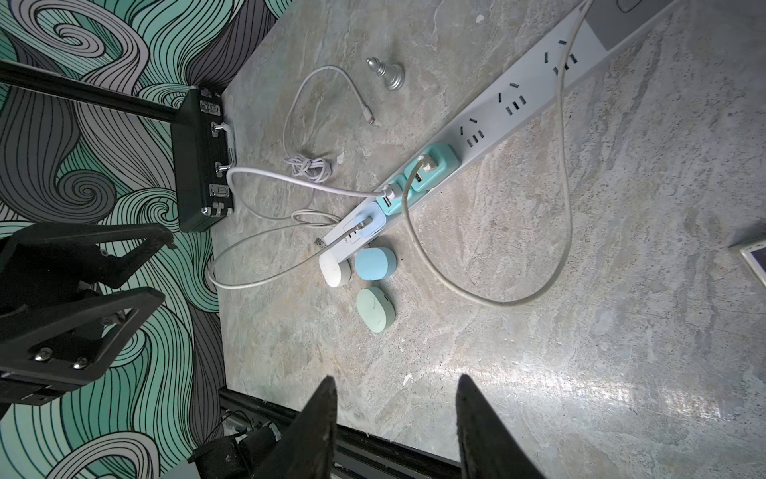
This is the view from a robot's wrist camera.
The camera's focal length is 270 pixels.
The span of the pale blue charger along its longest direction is 59mm.
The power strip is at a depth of 202mm.
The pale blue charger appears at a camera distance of 352mm.
